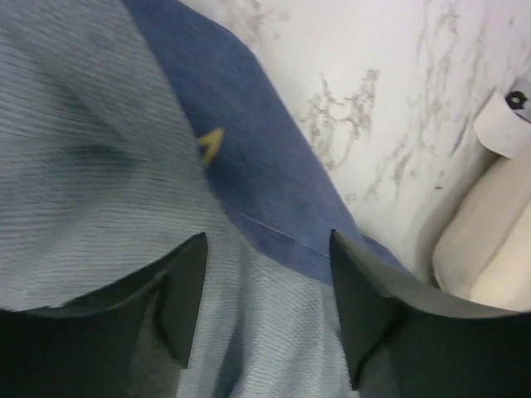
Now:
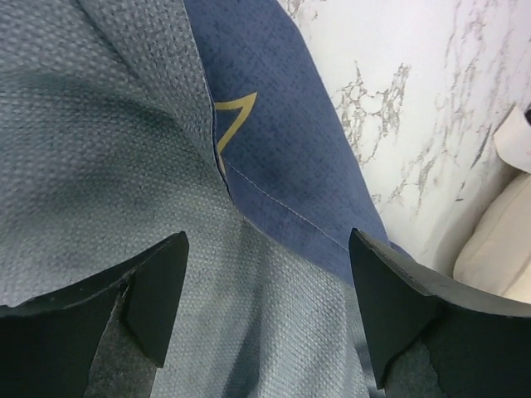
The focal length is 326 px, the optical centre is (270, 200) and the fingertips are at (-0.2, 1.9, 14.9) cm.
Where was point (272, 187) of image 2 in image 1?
[249, 208]
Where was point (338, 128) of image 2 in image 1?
[305, 145]
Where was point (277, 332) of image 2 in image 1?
[257, 334]
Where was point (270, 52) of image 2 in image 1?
[230, 87]
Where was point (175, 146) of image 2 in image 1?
[148, 177]
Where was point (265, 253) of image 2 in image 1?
[244, 263]
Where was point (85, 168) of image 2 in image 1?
[66, 209]
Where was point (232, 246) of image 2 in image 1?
[212, 257]
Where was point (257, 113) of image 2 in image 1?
[224, 145]
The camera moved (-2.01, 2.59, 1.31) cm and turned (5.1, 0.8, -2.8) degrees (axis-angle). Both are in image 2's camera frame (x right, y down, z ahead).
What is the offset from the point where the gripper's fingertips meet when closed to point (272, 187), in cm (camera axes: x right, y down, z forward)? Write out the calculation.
In image 1: (249, 208)
Lens distortion: small
Corrected for the turn = (249, 208) rotated by (-5.1, -0.8, 2.8) degrees = (243, 236)
Shift in y = 236 - 187 = 49 px
Pixels from centre = 236 - 200 = 36 px
Depth = (focal length × move down - pixels from centre × move ahead) / shift = (326 × 2.59 - 36 × 1.31) / 49 = (844.34 - 47.16) / 49 = 797.18 / 49 = 16.3 cm
Right of the camera = (x - centre x) × depth / focal length = (272 - 270) × 16.3 / 326 = 0.1 cm
Down from the camera = (y - centre y) × depth / focal length = (187 - 200) × 16.3 / 326 = -0.7 cm
From the fingertips = (right, down, depth) - fingertips = (0.1, -0.7, 16.3) - (-0.2, 1.9, 14.9) = (0.3, -2.6, 1.4) cm
Between the fingers? no
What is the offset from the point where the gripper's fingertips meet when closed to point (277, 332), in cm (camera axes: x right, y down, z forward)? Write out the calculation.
In image 1: (257, 334)
Lens distortion: small
Corrected for the turn = (257, 334) rotated by (-5.1, -0.8, 2.8) degrees = (244, 368)
Shift in y = 368 - 332 = 36 px
Pixels from centre = 368 - 200 = 168 px
Depth = (focal length × move down - pixels from centre × move ahead) / shift = (326 × 2.59 - 168 × 1.31) / 36 = (844.34 - 220.08) / 36 = 624.26 / 36 = 17.3 cm
Right of the camera = (x - centre x) × depth / focal length = (277 - 270) × 17.3 / 326 = 0.4 cm
Down from the camera = (y - centre y) × depth / focal length = (332 - 200) × 17.3 / 326 = 7.0 cm
From the fingertips = (right, down, depth) - fingertips = (0.4, 7.0, 17.3) - (-0.2, 1.9, 14.9) = (0.6, 5.1, 2.4) cm
Between the fingers? no
